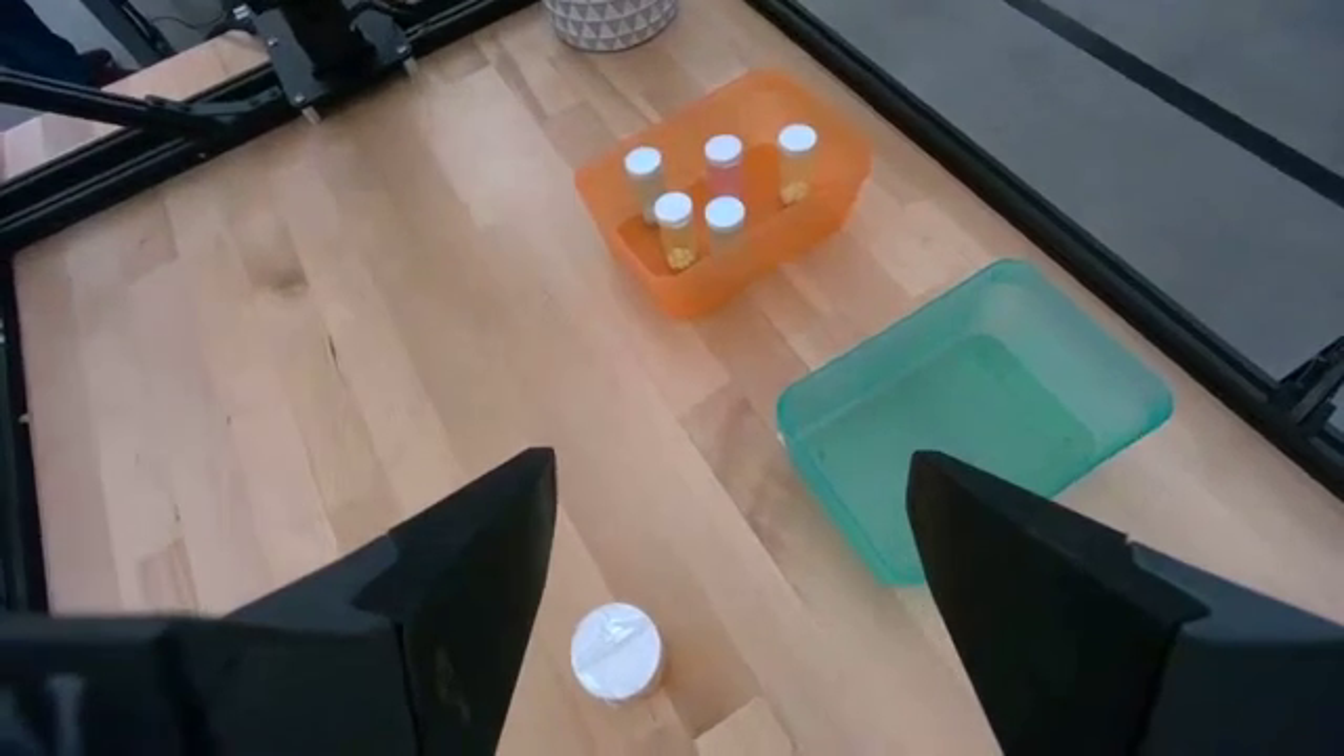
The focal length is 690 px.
### If you scatter-plot the objects' pixel coordinates on matplotlib's default y-up axes without inverting them, which of the white cap at (618, 643) or the small bottle at (794, 135) is plotted lower?
the small bottle

### After turning the picture upside down, would the white cap at (618, 643) end up nearer the bottom edge than the small bottle at (794, 135)?
no

